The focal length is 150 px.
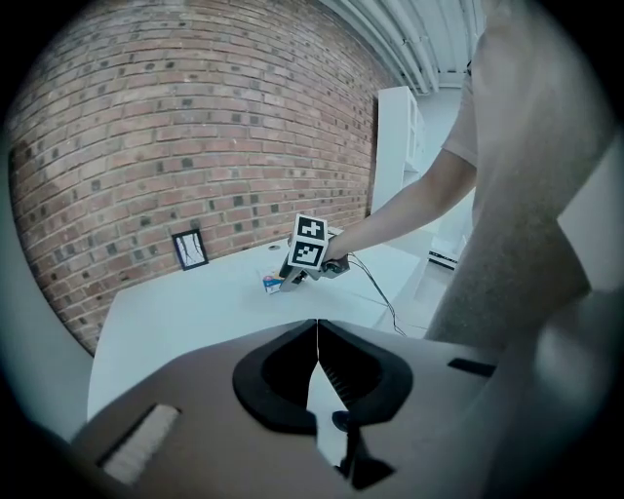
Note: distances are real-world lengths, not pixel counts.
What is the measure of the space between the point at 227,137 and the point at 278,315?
671 mm

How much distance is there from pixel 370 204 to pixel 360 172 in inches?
15.14

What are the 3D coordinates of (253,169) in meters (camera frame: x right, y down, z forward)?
(-0.266, -0.346, 0.586)

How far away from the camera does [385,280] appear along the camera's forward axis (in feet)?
1.608

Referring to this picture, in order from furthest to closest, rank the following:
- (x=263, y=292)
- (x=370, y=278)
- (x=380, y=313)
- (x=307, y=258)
(x=370, y=278) > (x=263, y=292) > (x=380, y=313) > (x=307, y=258)

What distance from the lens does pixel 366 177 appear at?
1.200 m

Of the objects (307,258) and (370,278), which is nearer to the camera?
(307,258)

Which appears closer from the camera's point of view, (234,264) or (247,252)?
(234,264)

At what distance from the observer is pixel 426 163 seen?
157.9 cm

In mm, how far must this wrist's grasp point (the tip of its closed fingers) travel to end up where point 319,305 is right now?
296

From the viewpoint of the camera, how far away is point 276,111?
537mm

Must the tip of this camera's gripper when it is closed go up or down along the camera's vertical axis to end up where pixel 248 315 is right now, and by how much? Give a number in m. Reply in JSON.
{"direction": "down", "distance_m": 0.123}

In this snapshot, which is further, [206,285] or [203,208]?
[203,208]

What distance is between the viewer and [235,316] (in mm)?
334

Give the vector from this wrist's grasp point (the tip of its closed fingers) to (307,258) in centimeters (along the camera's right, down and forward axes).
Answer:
(-2.0, -3.0, 16.8)

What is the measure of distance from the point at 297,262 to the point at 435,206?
0.942 feet

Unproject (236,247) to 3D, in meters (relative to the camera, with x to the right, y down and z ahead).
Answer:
(-0.365, 0.002, 0.649)

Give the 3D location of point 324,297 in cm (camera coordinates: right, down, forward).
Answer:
(3.0, 14.9, 41.4)

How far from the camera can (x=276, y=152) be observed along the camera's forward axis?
624mm

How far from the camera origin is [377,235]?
0.936 ft

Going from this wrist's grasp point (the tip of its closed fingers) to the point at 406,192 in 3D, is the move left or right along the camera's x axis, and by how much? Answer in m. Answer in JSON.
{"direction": "right", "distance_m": 0.173}

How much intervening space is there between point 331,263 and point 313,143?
746mm

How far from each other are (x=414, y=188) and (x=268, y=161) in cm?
62.1

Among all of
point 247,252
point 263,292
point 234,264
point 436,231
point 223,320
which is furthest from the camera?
point 436,231

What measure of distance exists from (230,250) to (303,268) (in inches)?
19.54

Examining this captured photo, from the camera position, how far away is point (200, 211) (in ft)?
1.621

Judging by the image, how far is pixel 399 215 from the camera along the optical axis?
25.8 centimetres
